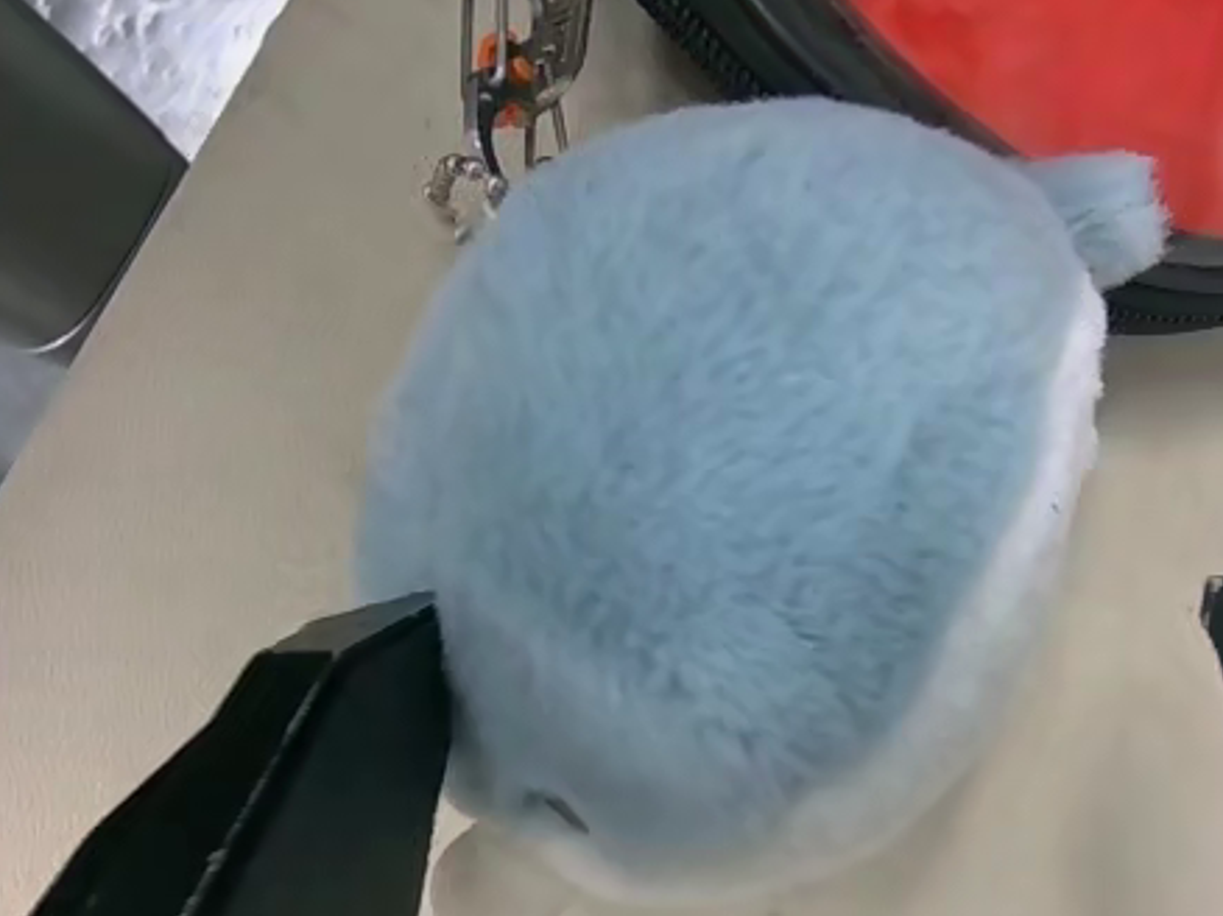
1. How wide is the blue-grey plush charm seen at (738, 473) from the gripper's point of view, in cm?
That'd be about 5.9 centimeters.
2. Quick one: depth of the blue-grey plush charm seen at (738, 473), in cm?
Maybe 8.5 centimeters.
